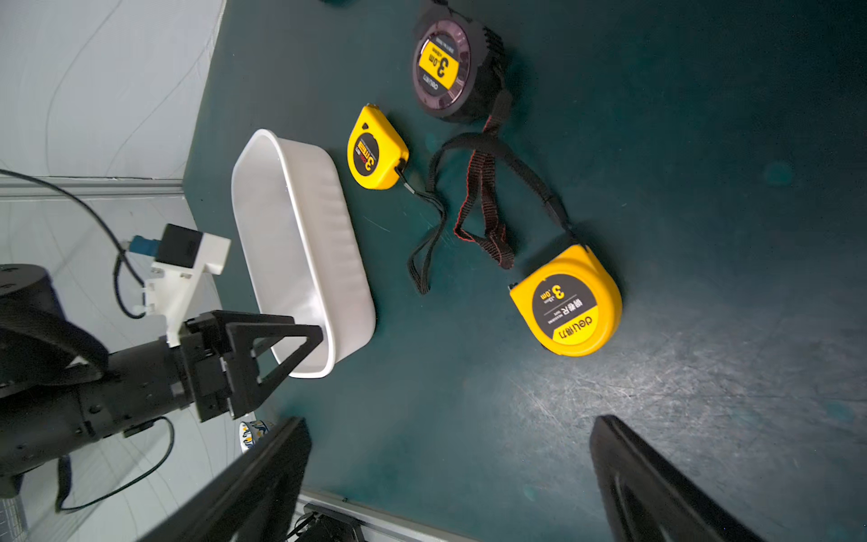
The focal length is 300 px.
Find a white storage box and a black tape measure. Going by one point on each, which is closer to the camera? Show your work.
White storage box: pixel (317, 264), depth ≈ 29.1 cm
Black tape measure: pixel (459, 59), depth ≈ 18.7 cm
Compare the depths: 18.7 < 29.1
Closer: black tape measure
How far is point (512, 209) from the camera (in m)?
0.221
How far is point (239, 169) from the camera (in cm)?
37.4
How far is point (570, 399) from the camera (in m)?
0.214
